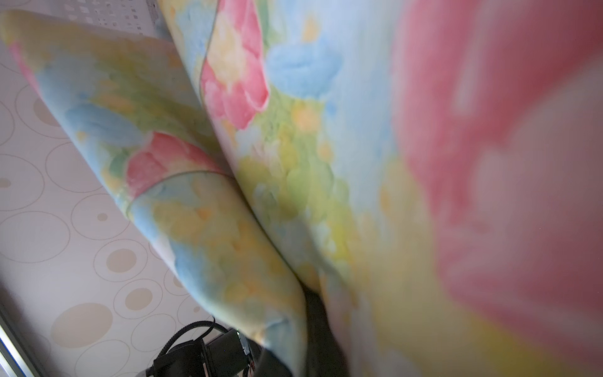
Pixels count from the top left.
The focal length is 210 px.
quick check: the surface at (98, 152) or the surface at (63, 288) closer to cam?
=> the surface at (98, 152)
Say how far the surface at (91, 87) is from the surface at (270, 119). Give it in inches.
=> 2.9 inches
Work out whether the surface at (122, 289) or the surface at (140, 173) is the more distant one.
=> the surface at (122, 289)
The surface at (140, 173) is how far from the surface at (267, 357)? Give it in inches.
=> 2.6 inches
How far does the camera sit from the surface at (270, 119)? Give it in inches.
=> 2.4 inches
the depth at the surface at (91, 87)? Give it in inches.
=> 3.1 inches
